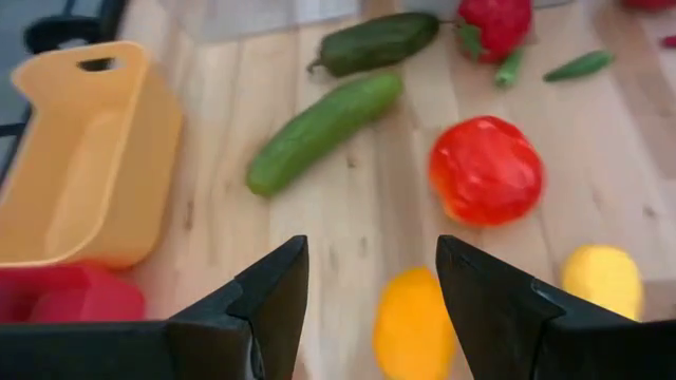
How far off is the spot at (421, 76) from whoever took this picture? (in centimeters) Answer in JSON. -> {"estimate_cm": 33.6}
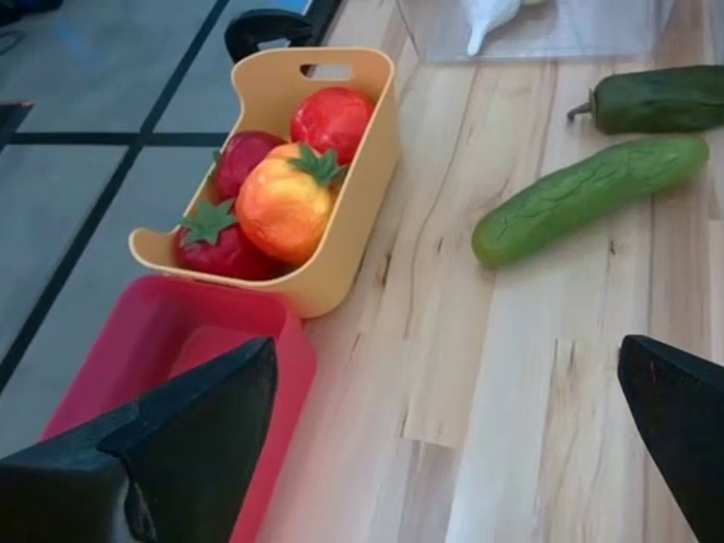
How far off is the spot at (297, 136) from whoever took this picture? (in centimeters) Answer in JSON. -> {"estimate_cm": 37.7}
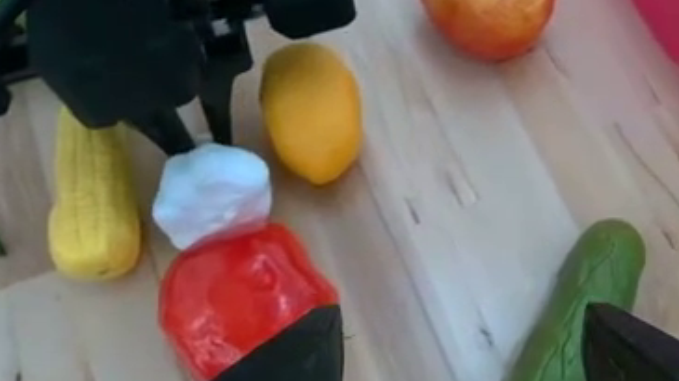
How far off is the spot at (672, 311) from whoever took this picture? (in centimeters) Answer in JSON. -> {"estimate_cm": 29.6}
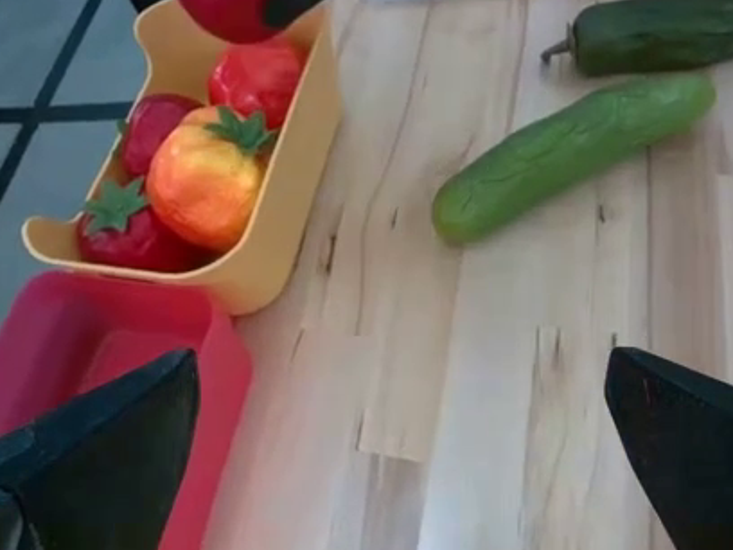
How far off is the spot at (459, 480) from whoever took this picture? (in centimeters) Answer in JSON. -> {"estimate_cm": 28.0}
